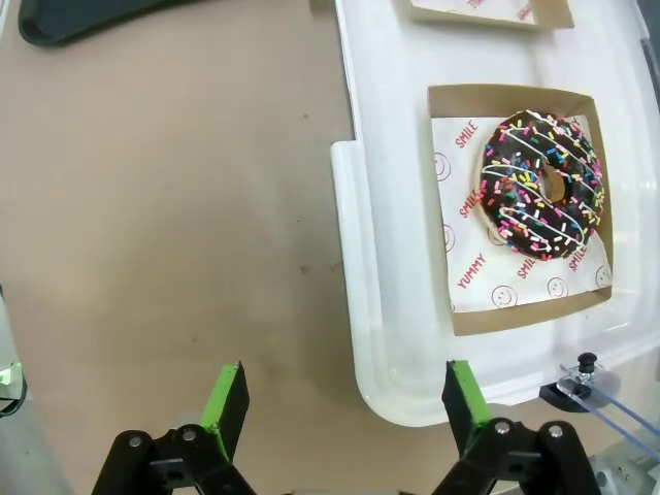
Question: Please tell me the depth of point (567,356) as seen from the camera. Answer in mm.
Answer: Maybe 233 millimetres.

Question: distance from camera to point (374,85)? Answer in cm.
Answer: 22 centimetres from the camera.

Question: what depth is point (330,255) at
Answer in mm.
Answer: Depth: 232 millimetres.

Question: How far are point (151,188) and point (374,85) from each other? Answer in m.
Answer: Looks like 0.16 metres.

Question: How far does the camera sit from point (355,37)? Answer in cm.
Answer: Roughly 21 centimetres.

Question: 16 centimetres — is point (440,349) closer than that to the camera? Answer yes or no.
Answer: No

